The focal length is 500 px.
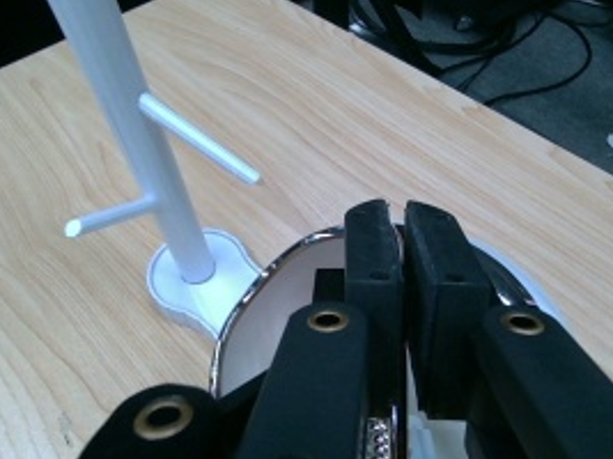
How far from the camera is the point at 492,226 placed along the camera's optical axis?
12.37 inches

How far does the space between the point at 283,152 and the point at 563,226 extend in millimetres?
201

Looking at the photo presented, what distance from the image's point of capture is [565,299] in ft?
0.911

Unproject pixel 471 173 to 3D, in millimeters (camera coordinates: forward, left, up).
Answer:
(343, -117, 40)

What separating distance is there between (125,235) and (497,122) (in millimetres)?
280

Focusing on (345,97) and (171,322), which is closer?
(171,322)

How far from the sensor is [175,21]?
0.491 m

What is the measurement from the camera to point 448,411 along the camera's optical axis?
0.081m

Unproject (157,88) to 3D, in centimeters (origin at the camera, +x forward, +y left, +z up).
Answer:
(43.1, 12.4, 11.8)

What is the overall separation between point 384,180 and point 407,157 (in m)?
0.028

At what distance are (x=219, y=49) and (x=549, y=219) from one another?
0.318 m

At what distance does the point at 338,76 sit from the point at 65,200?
229 millimetres

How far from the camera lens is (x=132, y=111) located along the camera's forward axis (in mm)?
199

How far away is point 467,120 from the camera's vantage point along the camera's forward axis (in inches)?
14.75

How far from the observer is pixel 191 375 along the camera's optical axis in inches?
10.82

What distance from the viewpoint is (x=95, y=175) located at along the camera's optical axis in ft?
1.228

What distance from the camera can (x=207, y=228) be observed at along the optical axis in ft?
1.106

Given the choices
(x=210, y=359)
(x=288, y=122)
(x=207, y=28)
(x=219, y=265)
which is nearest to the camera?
(x=210, y=359)

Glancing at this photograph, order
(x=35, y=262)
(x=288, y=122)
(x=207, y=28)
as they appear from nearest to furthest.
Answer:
1. (x=35, y=262)
2. (x=288, y=122)
3. (x=207, y=28)

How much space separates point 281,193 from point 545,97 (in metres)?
1.268

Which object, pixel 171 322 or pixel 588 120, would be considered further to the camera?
pixel 588 120

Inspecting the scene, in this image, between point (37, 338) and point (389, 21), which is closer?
point (37, 338)

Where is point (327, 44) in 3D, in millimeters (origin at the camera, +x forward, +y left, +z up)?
(449, -20, 167)
